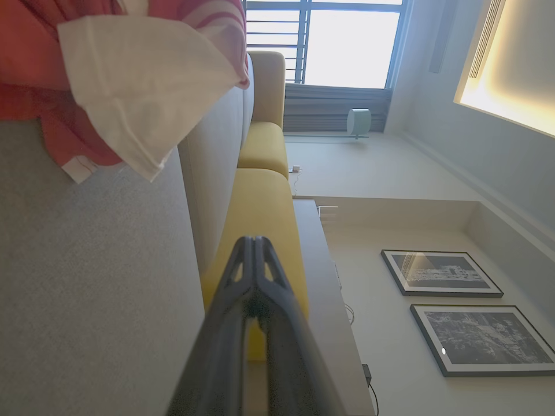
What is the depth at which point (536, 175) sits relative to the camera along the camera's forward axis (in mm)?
2157

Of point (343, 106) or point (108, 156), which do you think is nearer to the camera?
point (108, 156)

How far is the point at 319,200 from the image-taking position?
2.269 m

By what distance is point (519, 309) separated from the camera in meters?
1.745

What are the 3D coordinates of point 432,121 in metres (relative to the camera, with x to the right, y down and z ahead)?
(1.778, -0.992, 3.422)

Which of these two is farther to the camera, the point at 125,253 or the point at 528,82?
the point at 528,82

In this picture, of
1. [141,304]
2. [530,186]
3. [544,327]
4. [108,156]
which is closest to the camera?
[108,156]

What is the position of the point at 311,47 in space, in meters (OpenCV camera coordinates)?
(0.423, -2.033, 3.686)

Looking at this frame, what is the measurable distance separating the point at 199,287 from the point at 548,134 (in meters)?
2.627

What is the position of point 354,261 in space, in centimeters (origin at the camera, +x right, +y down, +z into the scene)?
(52.9, 37.4, 200.5)

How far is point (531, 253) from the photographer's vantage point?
190.4 centimetres

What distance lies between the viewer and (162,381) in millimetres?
328

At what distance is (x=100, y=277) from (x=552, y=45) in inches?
125.57

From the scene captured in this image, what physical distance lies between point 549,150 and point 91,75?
110.56 inches

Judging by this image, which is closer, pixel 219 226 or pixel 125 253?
pixel 125 253

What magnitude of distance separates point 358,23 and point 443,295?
3.329 metres

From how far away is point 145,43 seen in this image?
0.143 m

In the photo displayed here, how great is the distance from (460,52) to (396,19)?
3.283 feet

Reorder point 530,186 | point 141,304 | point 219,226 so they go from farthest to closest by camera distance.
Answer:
point 530,186 → point 219,226 → point 141,304

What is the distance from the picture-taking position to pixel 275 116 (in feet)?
9.545

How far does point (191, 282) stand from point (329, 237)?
6.125ft

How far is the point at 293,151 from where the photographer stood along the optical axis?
3.151m

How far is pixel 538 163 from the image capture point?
2.150 metres
